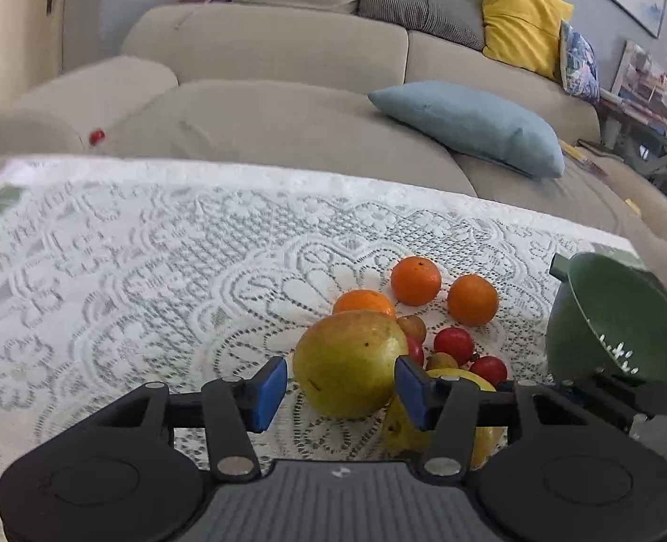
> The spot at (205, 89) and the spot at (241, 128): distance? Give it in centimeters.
34.2 cm.
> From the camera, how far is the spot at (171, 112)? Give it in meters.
0.610 m.
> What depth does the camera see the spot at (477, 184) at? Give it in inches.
25.5 in.
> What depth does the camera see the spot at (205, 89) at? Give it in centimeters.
78.3 cm.
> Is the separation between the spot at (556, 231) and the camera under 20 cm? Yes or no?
No.
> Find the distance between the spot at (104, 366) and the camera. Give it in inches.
7.9 in.
